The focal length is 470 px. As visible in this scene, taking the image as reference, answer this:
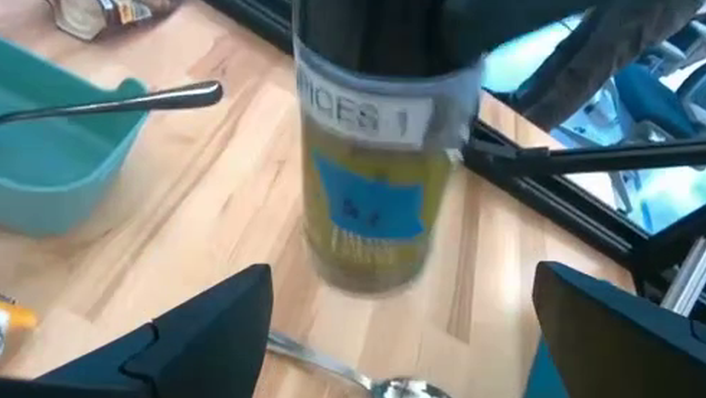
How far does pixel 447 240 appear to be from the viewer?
0.433 metres

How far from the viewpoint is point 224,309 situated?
7.9cm

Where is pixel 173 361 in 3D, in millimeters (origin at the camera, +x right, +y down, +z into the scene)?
(-24, 22, 63)

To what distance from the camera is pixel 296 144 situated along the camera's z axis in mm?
410

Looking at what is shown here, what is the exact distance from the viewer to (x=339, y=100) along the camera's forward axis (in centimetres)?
9.9

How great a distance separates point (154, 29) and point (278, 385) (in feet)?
1.042

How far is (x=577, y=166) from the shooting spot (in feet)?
1.598

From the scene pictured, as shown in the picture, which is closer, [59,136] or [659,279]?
[59,136]

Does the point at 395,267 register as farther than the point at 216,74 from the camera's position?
No

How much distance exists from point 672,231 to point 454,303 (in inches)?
12.24

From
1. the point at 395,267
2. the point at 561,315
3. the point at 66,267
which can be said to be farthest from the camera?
the point at 66,267

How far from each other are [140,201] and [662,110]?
8.280 ft

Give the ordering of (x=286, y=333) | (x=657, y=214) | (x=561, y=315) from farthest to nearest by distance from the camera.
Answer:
(x=657, y=214) → (x=286, y=333) → (x=561, y=315)

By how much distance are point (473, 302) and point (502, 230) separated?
11.2cm

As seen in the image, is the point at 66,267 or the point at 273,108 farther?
the point at 273,108

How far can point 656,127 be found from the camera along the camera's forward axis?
7.149 ft

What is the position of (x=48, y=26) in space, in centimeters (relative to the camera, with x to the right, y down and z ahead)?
(-23.0, -13.0, 35.8)

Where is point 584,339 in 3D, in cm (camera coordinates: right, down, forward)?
(4.4, 2.6, 8.6)

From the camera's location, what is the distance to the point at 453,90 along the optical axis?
94mm

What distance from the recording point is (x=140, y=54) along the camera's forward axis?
0.386m

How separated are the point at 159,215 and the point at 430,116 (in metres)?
0.258

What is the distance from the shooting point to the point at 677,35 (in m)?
2.736

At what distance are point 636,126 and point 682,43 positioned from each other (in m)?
0.978
